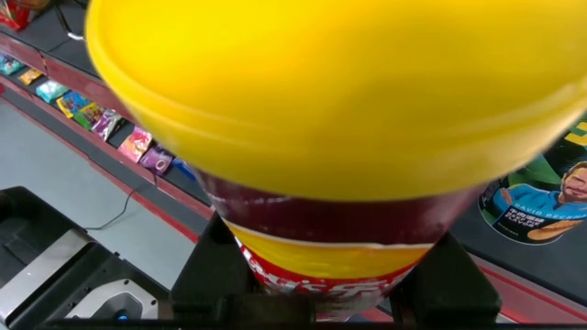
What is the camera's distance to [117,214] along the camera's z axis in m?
1.341

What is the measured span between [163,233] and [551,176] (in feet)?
4.392

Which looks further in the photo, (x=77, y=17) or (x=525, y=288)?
(x=77, y=17)

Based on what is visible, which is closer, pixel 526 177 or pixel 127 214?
pixel 526 177

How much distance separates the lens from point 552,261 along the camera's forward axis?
0.232 meters

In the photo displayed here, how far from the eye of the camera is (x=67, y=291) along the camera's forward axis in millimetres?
493

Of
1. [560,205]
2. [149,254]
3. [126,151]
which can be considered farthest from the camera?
[149,254]

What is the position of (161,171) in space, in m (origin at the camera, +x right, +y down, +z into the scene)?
(-0.385, 0.010, 0.895)

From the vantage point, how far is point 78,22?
64.8 centimetres

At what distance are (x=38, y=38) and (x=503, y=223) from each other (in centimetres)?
86.4

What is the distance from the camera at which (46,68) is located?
23.52 inches

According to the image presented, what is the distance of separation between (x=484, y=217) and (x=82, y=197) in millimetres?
1603

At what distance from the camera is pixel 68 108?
1.076 meters

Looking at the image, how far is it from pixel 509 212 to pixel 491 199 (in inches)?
0.68

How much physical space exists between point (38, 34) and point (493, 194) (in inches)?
34.02

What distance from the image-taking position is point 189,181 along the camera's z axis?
2.826 ft

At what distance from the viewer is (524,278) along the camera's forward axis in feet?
0.760

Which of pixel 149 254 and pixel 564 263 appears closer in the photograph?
pixel 564 263

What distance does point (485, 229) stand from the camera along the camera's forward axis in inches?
9.93

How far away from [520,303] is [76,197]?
164.7 centimetres

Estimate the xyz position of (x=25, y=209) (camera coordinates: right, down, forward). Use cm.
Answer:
(-50.4, 7.6, 57.6)

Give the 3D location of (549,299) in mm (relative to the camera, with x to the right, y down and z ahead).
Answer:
(188, 95, 225)

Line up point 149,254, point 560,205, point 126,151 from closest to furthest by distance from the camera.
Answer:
point 560,205, point 126,151, point 149,254
